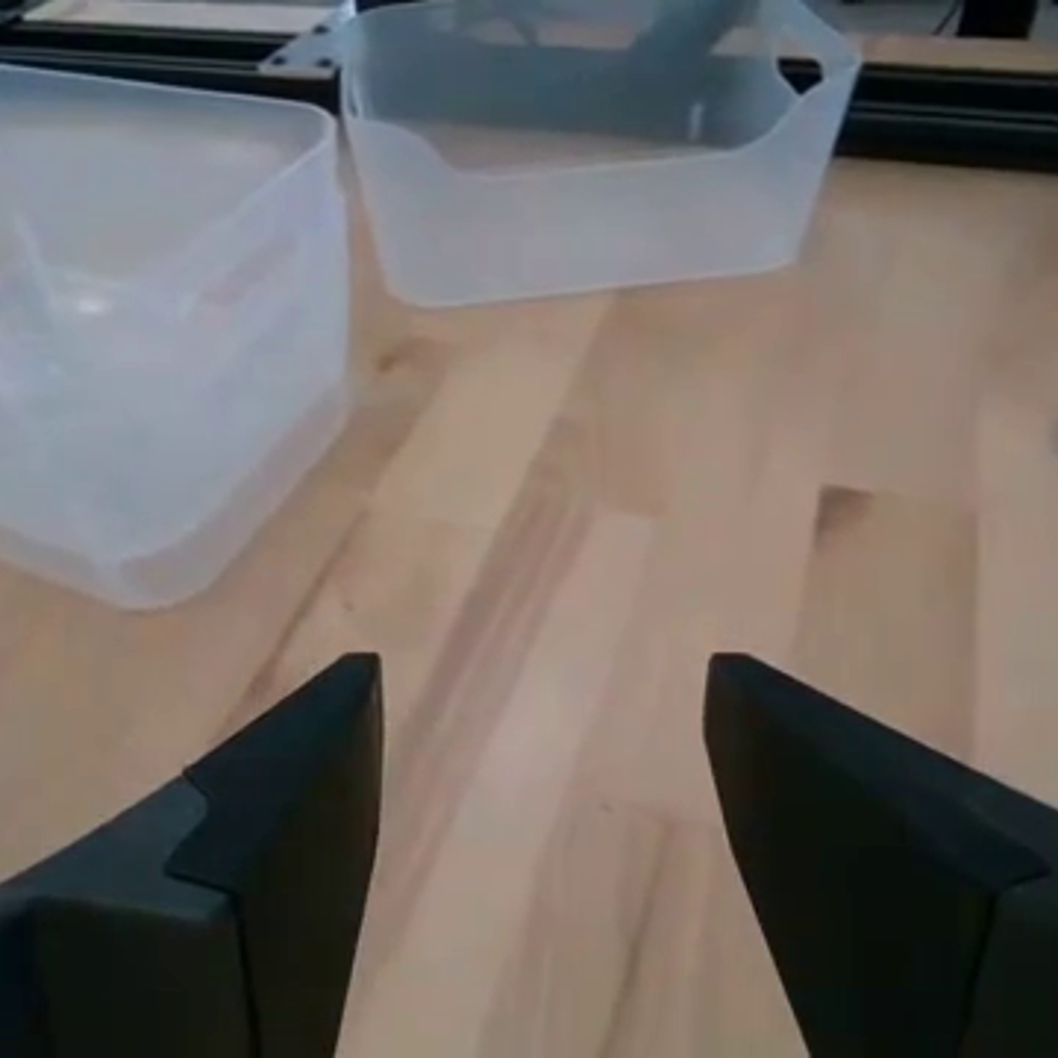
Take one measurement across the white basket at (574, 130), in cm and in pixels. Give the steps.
Real size ≈ 18.4 cm
Edge pixels: (357, 152), (830, 152)
Size in the image = 830 - 357 = 473 px
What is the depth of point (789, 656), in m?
0.265
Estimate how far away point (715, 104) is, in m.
0.470
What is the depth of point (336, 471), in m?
0.334
